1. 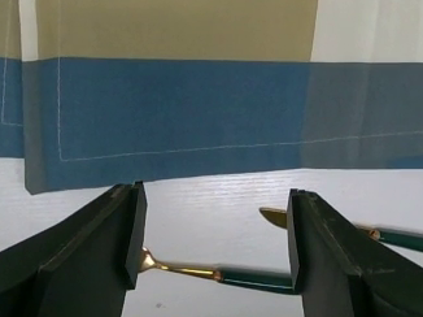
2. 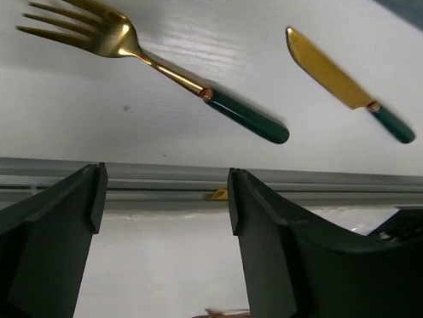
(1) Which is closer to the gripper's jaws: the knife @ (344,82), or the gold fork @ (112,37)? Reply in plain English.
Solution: The gold fork is the nearer one.
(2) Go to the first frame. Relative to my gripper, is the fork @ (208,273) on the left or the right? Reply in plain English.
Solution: Left.
